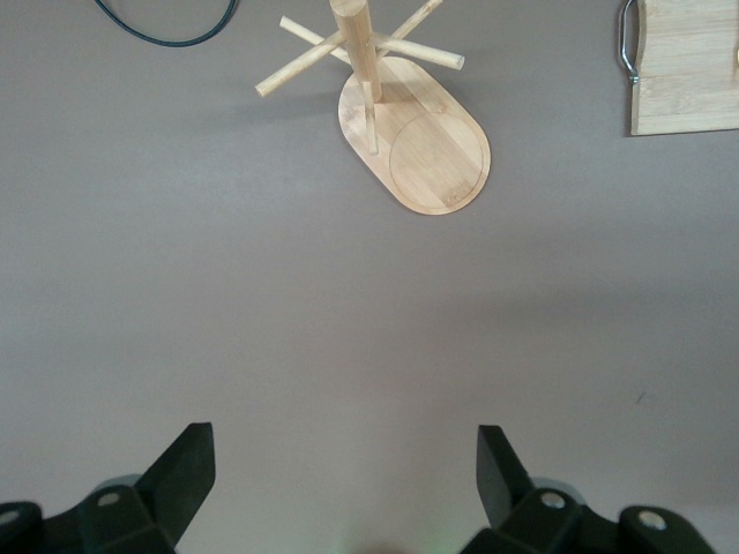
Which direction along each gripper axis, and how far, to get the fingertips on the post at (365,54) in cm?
Looks like 0 cm to the right, 23 cm up and 23 cm forward.
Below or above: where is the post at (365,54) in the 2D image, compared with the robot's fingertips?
The post at (365,54) appears above the robot's fingertips in the 2D image.
